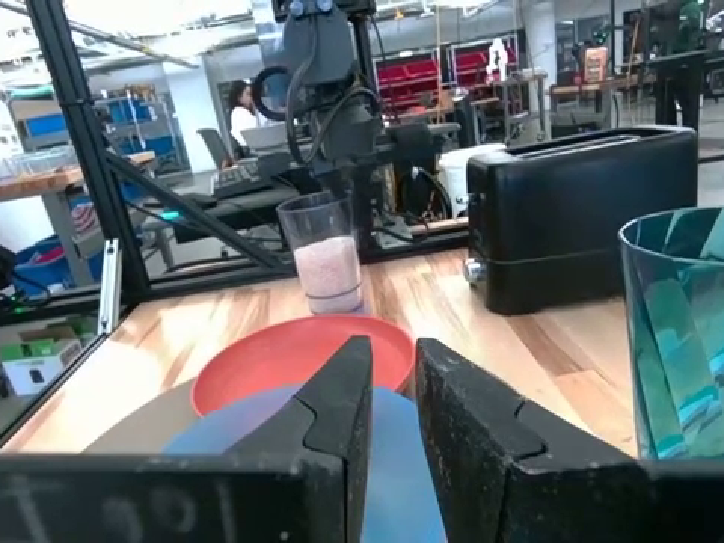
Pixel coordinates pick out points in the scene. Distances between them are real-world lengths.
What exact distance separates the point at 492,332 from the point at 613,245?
155mm

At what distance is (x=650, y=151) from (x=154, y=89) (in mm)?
5148

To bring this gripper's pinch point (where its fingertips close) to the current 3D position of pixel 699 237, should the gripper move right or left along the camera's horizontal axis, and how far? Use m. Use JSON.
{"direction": "right", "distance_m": 0.175}

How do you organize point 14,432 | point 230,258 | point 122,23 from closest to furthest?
1. point 14,432
2. point 230,258
3. point 122,23

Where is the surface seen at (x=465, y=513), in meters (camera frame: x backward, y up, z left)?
(-0.074, -0.037, -0.016)

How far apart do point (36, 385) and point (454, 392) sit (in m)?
3.148

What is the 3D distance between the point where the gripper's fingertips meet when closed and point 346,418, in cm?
4.3

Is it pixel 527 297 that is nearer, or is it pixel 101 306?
pixel 527 297

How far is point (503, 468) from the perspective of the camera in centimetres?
6.0

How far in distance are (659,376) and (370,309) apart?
0.388 m

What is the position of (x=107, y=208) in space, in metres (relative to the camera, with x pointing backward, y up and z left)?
(-0.729, 0.095, 0.387)

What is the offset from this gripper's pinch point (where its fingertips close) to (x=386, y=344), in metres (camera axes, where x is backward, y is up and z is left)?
(-0.359, -0.051, -0.016)

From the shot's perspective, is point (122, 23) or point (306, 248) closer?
point (306, 248)

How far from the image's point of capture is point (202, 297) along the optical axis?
2.493ft

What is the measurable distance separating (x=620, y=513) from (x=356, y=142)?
0.473 m

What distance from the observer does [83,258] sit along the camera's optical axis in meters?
2.496

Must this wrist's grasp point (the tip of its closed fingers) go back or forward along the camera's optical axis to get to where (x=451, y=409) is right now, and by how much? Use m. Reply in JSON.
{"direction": "back", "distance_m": 0.031}

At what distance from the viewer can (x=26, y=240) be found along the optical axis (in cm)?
316.6

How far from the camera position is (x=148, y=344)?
616 millimetres

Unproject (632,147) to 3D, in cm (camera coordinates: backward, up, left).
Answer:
(-48.8, 12.3, -26.8)

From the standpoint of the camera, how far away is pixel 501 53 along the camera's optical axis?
4846 millimetres

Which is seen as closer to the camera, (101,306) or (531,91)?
(101,306)

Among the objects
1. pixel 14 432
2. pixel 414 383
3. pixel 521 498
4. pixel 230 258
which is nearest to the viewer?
pixel 521 498

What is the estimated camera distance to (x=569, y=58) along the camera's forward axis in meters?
4.803

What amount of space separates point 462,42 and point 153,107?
316.6 centimetres

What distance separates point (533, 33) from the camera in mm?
4770

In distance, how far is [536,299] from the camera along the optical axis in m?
0.522
